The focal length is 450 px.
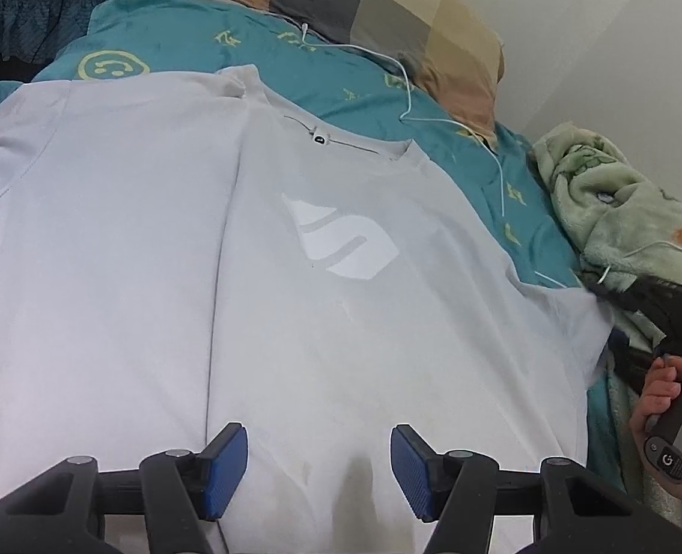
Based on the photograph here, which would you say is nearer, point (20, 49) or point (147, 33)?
point (147, 33)

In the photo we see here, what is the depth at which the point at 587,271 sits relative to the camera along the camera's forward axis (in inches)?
25.22

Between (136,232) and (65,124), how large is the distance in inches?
4.38

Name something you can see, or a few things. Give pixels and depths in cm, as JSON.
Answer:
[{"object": "bed", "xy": [196, 47], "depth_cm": 47.8}, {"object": "green blanket", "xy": [634, 221], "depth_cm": 58.3}, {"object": "white T-shirt", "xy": [136, 299], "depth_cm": 19.3}]

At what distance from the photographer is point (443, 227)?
0.40 meters

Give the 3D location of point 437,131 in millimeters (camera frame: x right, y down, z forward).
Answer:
(160, -243, 707)

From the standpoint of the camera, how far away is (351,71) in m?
0.69

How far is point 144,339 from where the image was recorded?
0.18 meters

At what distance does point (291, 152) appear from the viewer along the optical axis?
38.1cm

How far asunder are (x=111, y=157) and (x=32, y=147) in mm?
53

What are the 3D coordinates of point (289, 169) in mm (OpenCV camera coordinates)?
(-41, -88, 357)

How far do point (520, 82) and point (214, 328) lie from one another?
1.37 meters

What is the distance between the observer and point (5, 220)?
0.18m

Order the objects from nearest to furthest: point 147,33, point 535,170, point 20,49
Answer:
point 147,33 → point 20,49 → point 535,170

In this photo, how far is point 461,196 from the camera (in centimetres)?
47.6

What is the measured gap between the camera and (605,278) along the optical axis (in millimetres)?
582

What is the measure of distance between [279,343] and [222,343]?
0.100 feet

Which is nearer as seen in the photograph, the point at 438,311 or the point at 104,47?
the point at 438,311
